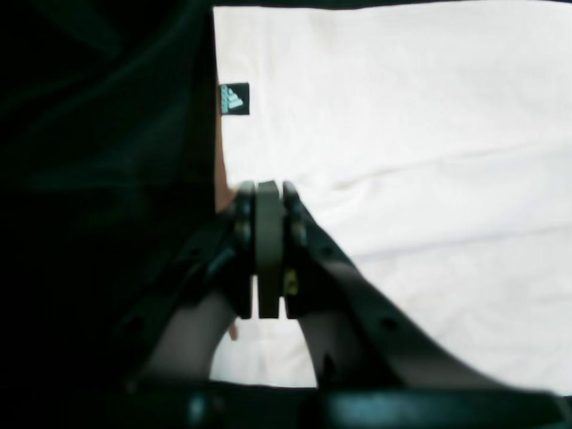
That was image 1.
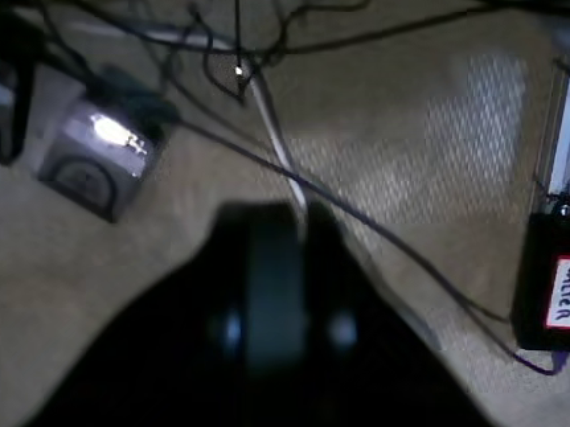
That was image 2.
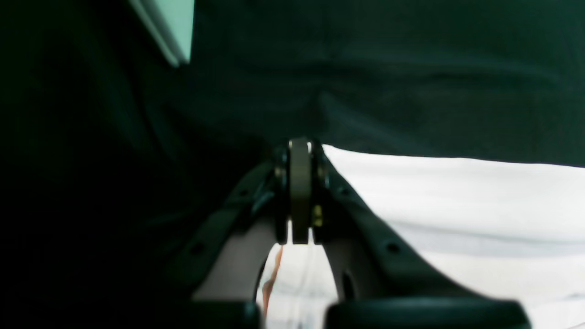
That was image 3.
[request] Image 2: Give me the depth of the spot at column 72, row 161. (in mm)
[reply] 715
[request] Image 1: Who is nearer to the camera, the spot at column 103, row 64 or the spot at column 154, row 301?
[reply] spot at column 154, row 301
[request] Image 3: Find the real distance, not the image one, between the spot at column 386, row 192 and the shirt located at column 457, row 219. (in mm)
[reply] 72
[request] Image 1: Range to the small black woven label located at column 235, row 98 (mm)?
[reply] 193
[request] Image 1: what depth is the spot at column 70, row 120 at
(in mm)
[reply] 186
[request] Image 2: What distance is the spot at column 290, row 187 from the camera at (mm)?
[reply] 740
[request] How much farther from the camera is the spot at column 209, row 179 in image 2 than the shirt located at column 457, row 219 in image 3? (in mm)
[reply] 510
